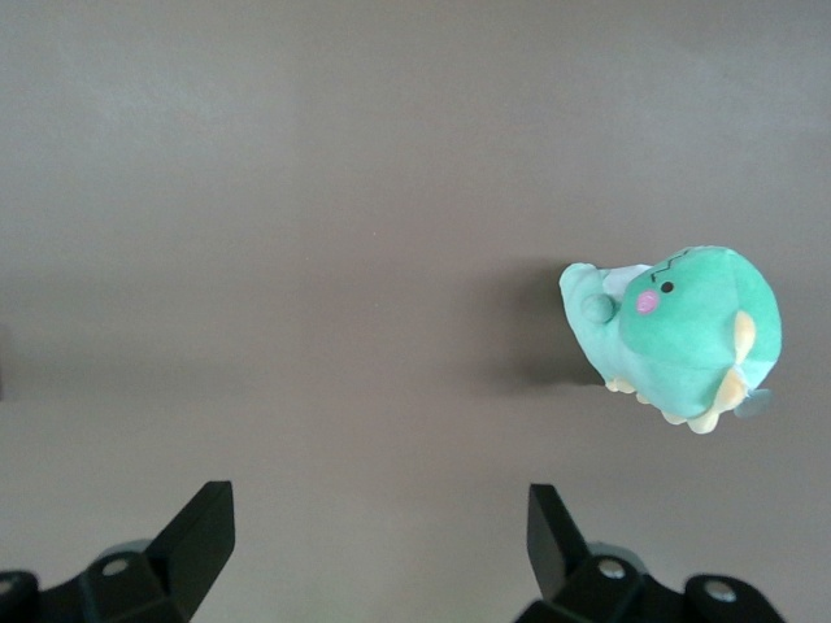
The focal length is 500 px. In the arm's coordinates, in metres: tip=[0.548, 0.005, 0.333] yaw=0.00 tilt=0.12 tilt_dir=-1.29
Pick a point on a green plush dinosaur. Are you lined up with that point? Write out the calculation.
Green plush dinosaur: at (682, 331)
Going straight down, the gripper lands at: (392, 296)
Gap right in the picture ≈ 0.193 m
Gap up in the picture ≈ 0.005 m (measured parallel to the ground, though from here the point appears below the landing spot)
Picture right, in the arm's axes = (cos(yaw), sin(yaw)) = (cos(0.00), sin(0.00)) = (1.000, 0.000)
Picture up, in the arm's axes = (-sin(yaw), cos(yaw)) = (0.000, 1.000)
Move = gap right × picture right + gap up × picture up = 0.193 × (1.000, 0.000) + 0.005 × (0.000, 1.000) = (0.193, 0.005) m
Target = tip + move = (0.548, 0.005) + (0.193, 0.005) = (0.741, 0.010) m
Distance to move = √(0.193² + 0.005²) = 0.193 m
Lined up (within 0.02 m)? 0.193 ≥ 0.02, so no
